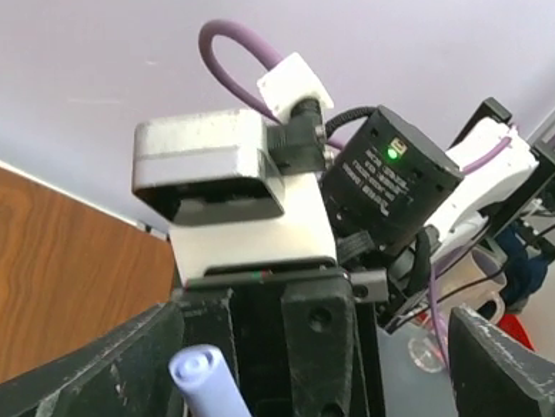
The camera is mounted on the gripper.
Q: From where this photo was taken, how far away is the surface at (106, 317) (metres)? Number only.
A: 0.556
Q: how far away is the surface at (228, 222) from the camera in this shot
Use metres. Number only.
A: 0.202
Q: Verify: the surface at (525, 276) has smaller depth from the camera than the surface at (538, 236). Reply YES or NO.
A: NO
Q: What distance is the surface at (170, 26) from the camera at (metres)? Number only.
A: 0.619
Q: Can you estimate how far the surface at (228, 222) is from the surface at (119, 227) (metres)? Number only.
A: 0.500
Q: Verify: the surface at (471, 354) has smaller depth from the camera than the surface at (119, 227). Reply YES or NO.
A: YES
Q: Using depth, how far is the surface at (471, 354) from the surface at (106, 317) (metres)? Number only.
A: 0.491
